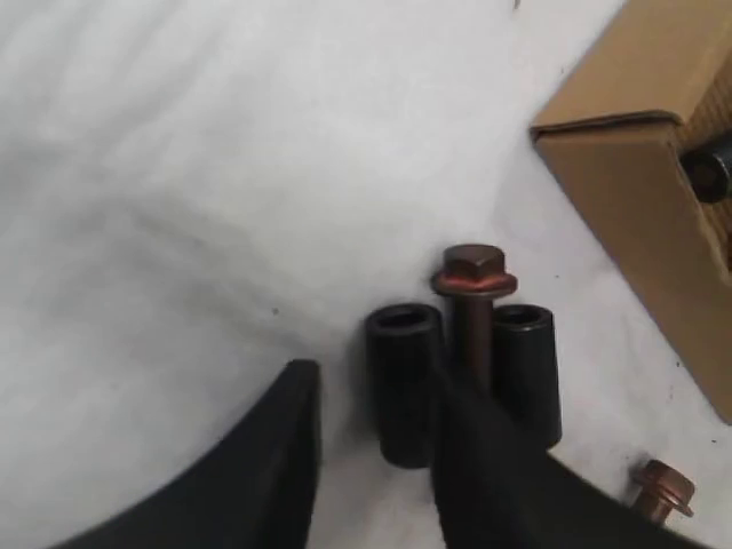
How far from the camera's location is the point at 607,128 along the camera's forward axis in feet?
0.440

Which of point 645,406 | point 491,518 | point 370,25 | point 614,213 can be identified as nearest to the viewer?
point 491,518

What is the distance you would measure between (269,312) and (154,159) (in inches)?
1.57

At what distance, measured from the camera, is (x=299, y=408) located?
0.093 metres

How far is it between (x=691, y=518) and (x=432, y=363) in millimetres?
153

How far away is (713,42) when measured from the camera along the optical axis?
124 millimetres

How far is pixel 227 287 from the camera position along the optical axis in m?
0.120

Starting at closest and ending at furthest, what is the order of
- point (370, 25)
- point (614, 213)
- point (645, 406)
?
1. point (370, 25)
2. point (614, 213)
3. point (645, 406)

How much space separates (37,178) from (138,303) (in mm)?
29

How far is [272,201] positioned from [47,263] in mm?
44

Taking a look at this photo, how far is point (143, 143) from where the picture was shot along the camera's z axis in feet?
0.360

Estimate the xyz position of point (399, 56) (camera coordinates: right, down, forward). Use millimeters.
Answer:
(8, -46, 133)

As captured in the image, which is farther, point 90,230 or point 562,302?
point 562,302

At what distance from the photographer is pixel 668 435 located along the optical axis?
19.6 centimetres

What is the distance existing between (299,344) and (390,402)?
2.4 cm

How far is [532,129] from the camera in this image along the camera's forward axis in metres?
0.152

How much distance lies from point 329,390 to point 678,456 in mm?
141

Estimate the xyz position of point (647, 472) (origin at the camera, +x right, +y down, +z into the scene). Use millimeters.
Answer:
(91, 72, 184)

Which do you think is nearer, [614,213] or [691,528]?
[614,213]

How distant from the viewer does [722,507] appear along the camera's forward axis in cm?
21.6

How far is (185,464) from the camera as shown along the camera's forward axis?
12.0 centimetres

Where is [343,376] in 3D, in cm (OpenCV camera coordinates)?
(-0.6, 3.0, 13.5)

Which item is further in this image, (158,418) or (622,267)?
(622,267)
